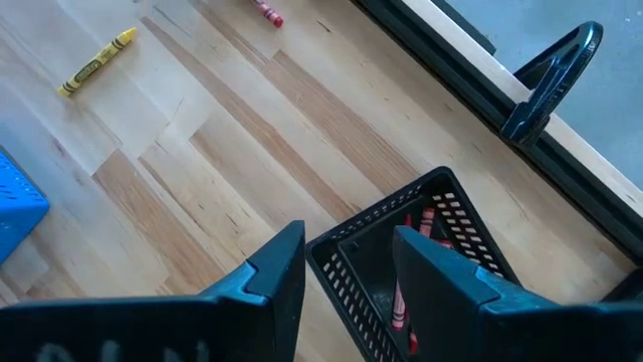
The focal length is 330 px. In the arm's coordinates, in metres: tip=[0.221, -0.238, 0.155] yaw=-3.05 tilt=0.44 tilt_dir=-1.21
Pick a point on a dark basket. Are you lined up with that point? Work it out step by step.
Dark basket: pixel (349, 256)
Going straight down, the gripper lands at: (363, 219)
Gap right in the picture: about -0.012 m
Gap up in the picture: about -0.033 m
Picture right, in the arm's axes = (cos(yaw), sin(yaw)) = (cos(-3.05), sin(-3.05)) = (-0.996, -0.091)
Picture up, in the arm's axes = (-sin(yaw), cos(yaw)) = (0.091, -0.996)
Move = gap right * picture right + gap up * picture up = -0.012 * (-0.996, -0.091) + (-0.033) * (0.091, -0.996) = (0.009, 0.034) m
Goal = tip + move = (0.221, -0.238) + (0.009, 0.034) = (0.230, -0.204) m
Length of the move = sqrt(0.009^2 + 0.034^2) = 0.035 m
Lined up (within 0.02 m)? 0.035 >= 0.02, so no
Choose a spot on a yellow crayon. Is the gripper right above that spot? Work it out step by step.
Yellow crayon: pixel (115, 46)
Going straight down, the gripper lands at: (363, 219)
Gap right in the picture: about -0.225 m
Gap up in the picture: about 0.152 m
Picture right, in the arm's axes = (cos(yaw), sin(yaw)) = (cos(-3.05), sin(-3.05)) = (-0.996, -0.091)
Picture up, in the arm's axes = (-sin(yaw), cos(yaw)) = (0.091, -0.996)
Move = gap right * picture right + gap up * picture up = -0.225 * (-0.996, -0.091) + 0.152 * (0.091, -0.996) = (0.238, -0.131) m
Goal = tip + move = (0.221, -0.238) + (0.238, -0.131) = (0.459, -0.369) m
Length of the move = sqrt(0.238^2 + (-0.131)^2) = 0.272 m
Lined up (within 0.02 m)? 0.272 >= 0.02, so no
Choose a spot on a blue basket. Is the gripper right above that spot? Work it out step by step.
Blue basket: pixel (23, 202)
Going straight down, the gripper lands at: (363, 219)
Gap right in the picture: about -0.286 m
Gap up in the picture: about 0.010 m
Picture right, in the arm's axes = (cos(yaw), sin(yaw)) = (cos(-3.05), sin(-3.05)) = (-0.996, -0.091)
Picture up, in the arm's axes = (-sin(yaw), cos(yaw)) = (0.091, -0.996)
Move = gap right * picture right + gap up * picture up = -0.286 * (-0.996, -0.091) + 0.010 * (0.091, -0.996) = (0.286, 0.016) m
Goal = tip + move = (0.221, -0.238) + (0.286, 0.016) = (0.507, -0.222) m
Length of the move = sqrt(0.286^2 + 0.016^2) = 0.286 m
Lined up (within 0.02 m)? 0.286 >= 0.02, so no
